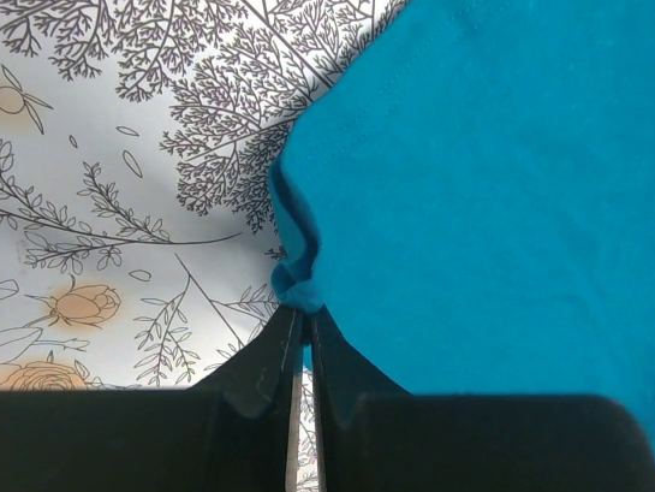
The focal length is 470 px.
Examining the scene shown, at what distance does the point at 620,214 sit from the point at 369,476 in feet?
0.819

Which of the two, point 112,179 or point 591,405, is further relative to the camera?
point 112,179

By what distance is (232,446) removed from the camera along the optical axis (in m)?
0.040

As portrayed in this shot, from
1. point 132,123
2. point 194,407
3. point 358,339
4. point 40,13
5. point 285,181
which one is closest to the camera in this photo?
point 194,407

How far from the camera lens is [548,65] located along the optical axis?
0.170m

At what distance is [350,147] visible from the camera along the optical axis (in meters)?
0.158

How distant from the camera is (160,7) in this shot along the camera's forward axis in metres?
0.116

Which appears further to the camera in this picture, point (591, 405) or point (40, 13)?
point (40, 13)

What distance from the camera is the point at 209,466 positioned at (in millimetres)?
32

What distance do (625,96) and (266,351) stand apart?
18.2 centimetres

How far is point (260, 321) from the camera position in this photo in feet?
0.603

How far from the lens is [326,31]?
0.445 ft

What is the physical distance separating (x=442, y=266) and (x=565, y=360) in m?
0.143

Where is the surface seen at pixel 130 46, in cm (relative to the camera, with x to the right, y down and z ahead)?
(-5.0, -5.1, 11.8)

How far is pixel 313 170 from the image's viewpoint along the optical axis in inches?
6.18

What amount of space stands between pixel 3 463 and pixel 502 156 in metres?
0.186

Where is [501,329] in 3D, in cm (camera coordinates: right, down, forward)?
(9.1, 4.3, 24.8)

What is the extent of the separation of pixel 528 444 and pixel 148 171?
0.129m

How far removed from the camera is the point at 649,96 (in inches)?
7.80

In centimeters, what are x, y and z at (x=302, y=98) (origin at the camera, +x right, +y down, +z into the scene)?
(-0.8, -4.5, 14.3)

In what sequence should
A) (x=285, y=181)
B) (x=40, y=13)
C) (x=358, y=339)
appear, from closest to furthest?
(x=40, y=13) < (x=285, y=181) < (x=358, y=339)

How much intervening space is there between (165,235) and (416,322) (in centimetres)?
12.3

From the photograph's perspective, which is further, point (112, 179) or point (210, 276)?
point (210, 276)
